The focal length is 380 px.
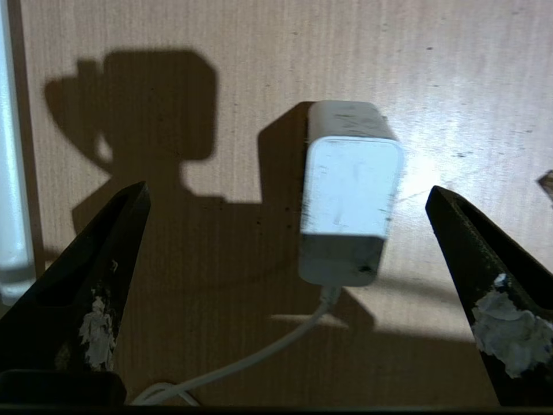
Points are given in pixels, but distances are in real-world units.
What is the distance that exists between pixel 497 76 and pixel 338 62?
2.71 inches

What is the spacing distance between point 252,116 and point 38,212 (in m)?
0.127

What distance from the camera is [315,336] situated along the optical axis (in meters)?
0.198

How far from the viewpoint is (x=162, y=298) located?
0.643 ft

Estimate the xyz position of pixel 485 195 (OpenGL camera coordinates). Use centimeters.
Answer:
(9.5, 0.5, -17.5)

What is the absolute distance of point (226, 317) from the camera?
0.197m

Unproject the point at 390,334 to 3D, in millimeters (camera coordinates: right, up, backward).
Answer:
(59, -66, -197)

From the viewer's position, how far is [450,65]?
16.8 cm

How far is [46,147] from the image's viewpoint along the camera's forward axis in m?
0.187

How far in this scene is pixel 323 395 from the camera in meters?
0.204

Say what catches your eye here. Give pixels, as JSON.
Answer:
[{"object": "adapter", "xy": [349, 196]}]

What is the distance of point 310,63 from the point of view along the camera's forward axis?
17.3 cm

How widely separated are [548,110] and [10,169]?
24.4 centimetres

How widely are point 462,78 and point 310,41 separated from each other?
69 mm

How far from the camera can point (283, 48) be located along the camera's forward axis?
17.3cm
